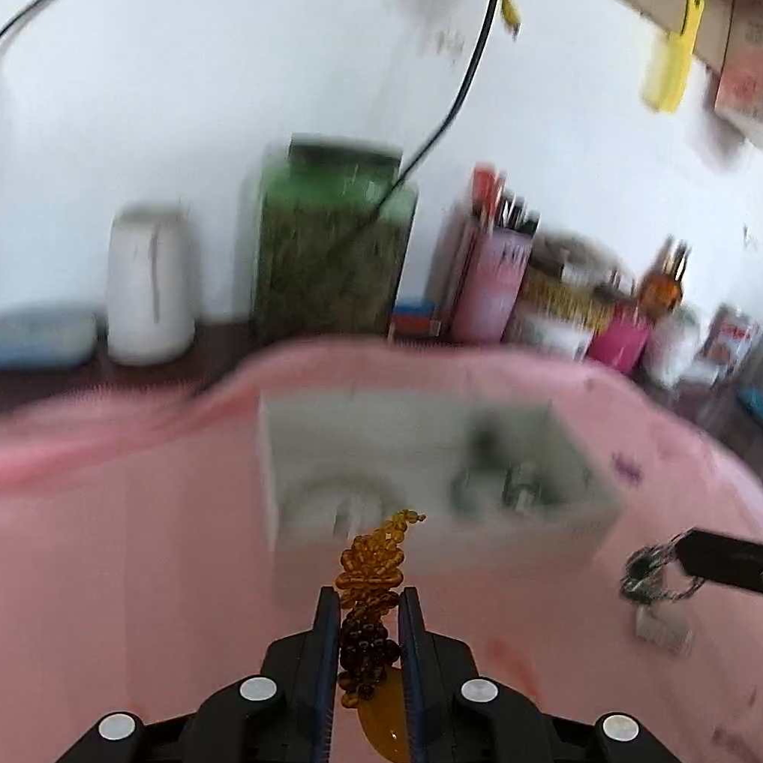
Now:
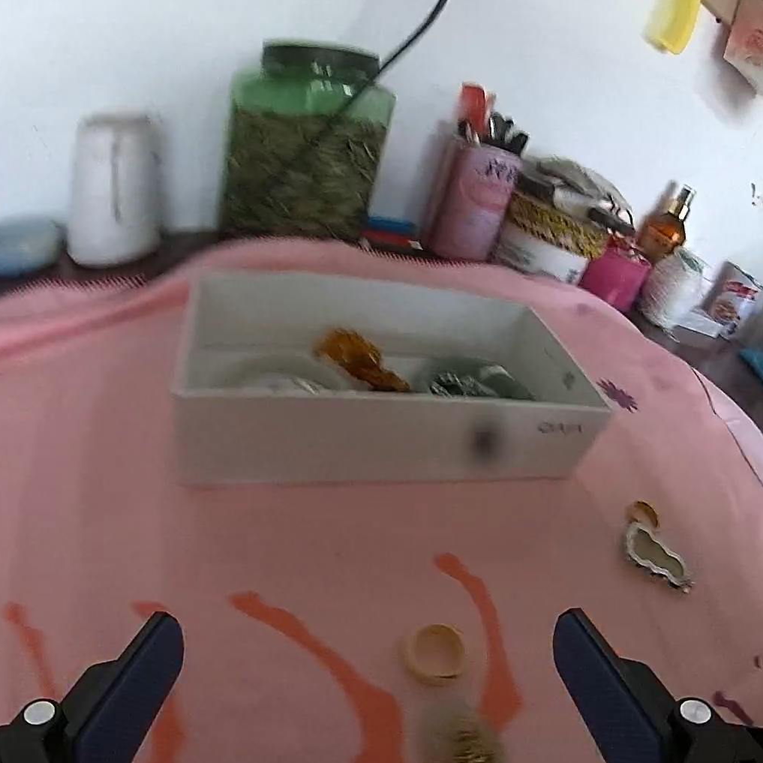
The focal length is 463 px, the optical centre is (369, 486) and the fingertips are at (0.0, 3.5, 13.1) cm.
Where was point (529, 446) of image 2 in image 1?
[556, 543]
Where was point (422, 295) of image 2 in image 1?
[458, 405]
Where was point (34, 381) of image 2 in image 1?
[105, 494]
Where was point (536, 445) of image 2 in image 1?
[562, 541]
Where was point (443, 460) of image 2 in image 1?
[487, 561]
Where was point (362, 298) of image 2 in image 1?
[406, 412]
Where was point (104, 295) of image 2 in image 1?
[160, 406]
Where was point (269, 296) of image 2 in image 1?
[325, 415]
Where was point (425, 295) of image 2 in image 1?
[461, 406]
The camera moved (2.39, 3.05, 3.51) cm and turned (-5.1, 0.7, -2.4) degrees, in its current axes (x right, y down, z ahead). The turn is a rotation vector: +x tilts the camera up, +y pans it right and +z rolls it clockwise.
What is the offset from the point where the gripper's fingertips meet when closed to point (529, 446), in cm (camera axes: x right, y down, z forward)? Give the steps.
Match in image 1: (556, 543)
Lens distortion: too large to triangulate
Depth by eye ≈ 19.5 cm
Right of the camera ≈ 7.1 cm
Down from the camera ≈ -1.7 cm
Offset = (right, down, depth) − fingertips = (7.1, -1.7, 19.5) − (0.0, 3.5, 13.1) = (7.1, -5.2, 6.4) cm
Between the fingers? no
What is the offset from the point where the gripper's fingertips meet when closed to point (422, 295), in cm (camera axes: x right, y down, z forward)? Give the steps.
Match in image 1: (458, 405)
Lens distortion: too large to triangulate
Depth by eye ≈ 22.7 cm
Right of the camera ≈ 2.8 cm
Down from the camera ≈ -10.0 cm
Offset = (right, down, depth) − fingertips = (2.8, -10.0, 22.7) − (0.0, 3.5, 13.1) = (2.8, -13.5, 9.6) cm
Between the fingers? no
